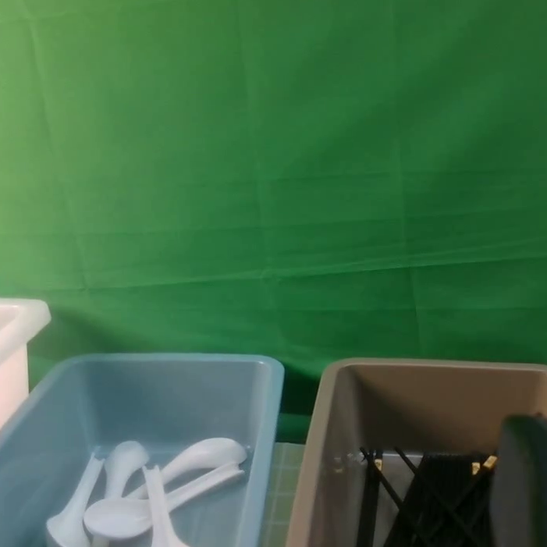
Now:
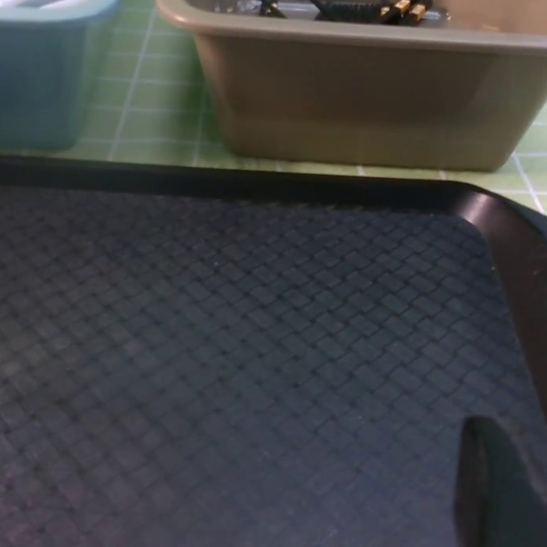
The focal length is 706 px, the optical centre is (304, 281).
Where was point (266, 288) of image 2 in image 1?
out of view
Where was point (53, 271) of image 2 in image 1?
out of view
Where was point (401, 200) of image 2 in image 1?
out of view
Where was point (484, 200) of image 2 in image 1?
out of view
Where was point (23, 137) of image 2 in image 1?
out of view
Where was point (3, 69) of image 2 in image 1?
out of view
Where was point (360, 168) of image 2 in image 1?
out of view
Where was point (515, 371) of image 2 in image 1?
out of view
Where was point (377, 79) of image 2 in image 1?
out of view
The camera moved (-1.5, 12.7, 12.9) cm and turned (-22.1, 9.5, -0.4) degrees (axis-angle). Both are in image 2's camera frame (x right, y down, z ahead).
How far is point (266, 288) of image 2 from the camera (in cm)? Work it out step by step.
Match in image 1: out of view, so can't triangulate
Depth by eye ≈ 31.2 cm
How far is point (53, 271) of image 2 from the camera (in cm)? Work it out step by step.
Match in image 1: out of view, so can't triangulate
Depth by eye ≈ 31.3 cm
